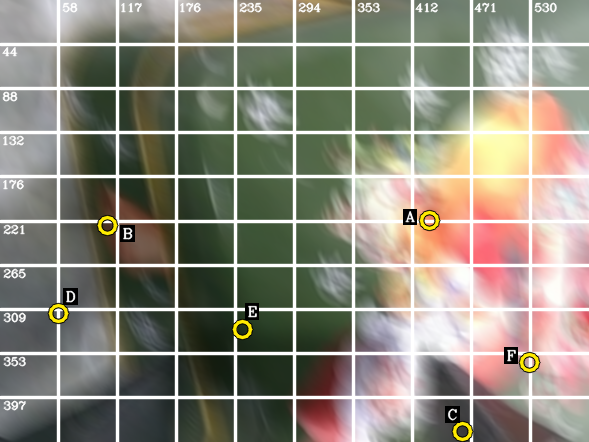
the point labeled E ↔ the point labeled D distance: 58 millimetres
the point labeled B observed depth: 152 millimetres
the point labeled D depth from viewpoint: 159 millimetres
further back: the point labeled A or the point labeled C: the point labeled A
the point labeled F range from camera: 189 millimetres
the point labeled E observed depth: 126 millimetres
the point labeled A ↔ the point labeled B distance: 76 millimetres
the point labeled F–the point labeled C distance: 95 millimetres
